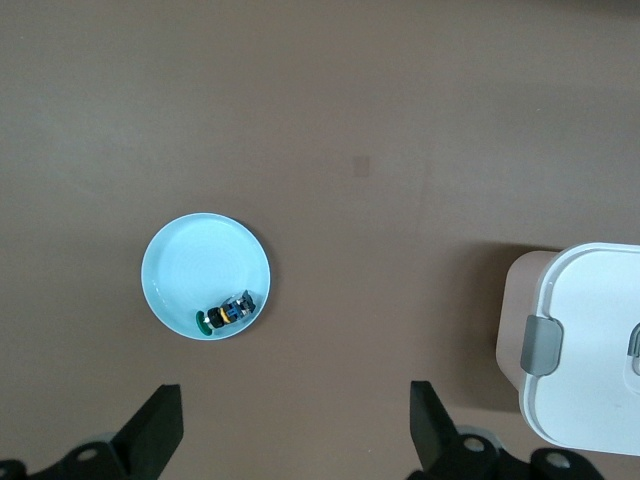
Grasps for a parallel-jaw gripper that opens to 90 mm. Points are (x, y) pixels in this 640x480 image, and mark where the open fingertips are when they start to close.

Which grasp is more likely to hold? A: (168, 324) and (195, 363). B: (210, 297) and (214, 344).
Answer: B

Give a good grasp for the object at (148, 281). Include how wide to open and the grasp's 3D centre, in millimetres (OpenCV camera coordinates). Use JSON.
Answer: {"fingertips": [[219, 295], [244, 335]], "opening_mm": 69, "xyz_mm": [-133, 104, 567]}

